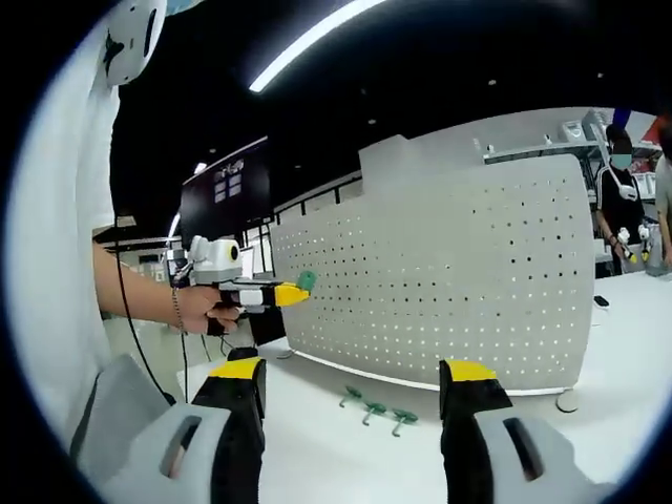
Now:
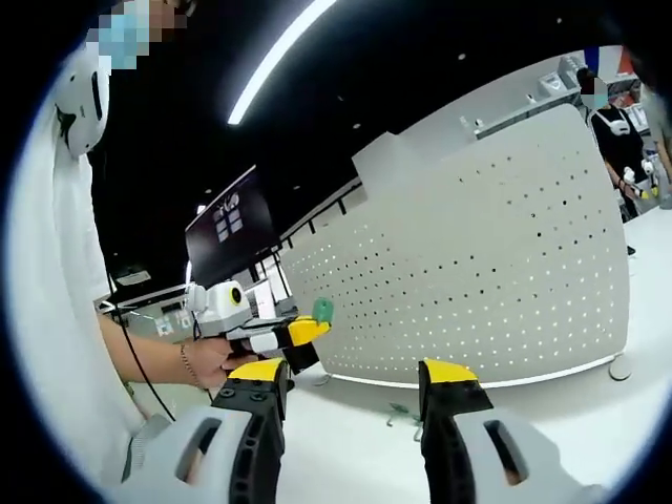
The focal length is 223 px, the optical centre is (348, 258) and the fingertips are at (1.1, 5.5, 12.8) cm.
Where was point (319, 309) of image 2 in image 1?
[303, 279]
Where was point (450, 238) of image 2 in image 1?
[432, 244]
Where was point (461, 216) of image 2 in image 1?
[447, 228]
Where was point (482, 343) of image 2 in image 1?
[441, 347]
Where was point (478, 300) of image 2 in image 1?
[445, 307]
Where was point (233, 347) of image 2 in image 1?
[223, 297]
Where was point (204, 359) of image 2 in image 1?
[192, 304]
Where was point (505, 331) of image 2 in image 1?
[464, 340]
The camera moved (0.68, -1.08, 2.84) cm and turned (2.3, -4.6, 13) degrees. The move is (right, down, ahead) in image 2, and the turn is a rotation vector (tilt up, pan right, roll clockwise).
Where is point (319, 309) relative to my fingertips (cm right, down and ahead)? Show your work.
Same point in image 1: (303, 279)
Lens distortion: too large to triangulate
Estimated depth ≈ 26.5 cm
Right of the camera ≈ -3.6 cm
Down from the camera ≈ 6.3 cm
Offset = (right, down, depth) - fingertips = (-3.6, 6.3, 26.5) - (1.1, 5.5, 12.8) = (-4.7, 0.8, 13.7) cm
If I closed now, would that point be between the fingertips? no
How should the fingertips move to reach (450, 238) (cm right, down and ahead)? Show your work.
Same point in image 1: (432, 244)
Lens distortion: small
With the camera's turn undone = (432, 244) rotated by (-2.3, 4.6, -13) degrees = (448, 231)
Shift in y = 231 - 238 = -7 px, too small to triangulate
Estimated depth ≈ 29.1 cm
Right of the camera ≈ 14.5 cm
Down from the camera ≈ -2.7 cm
Offset = (right, down, depth) - fingertips = (14.5, -2.7, 29.1) - (1.1, 5.5, 12.8) = (13.4, -8.2, 16.3) cm
If I closed now, would that point be between the fingertips? no
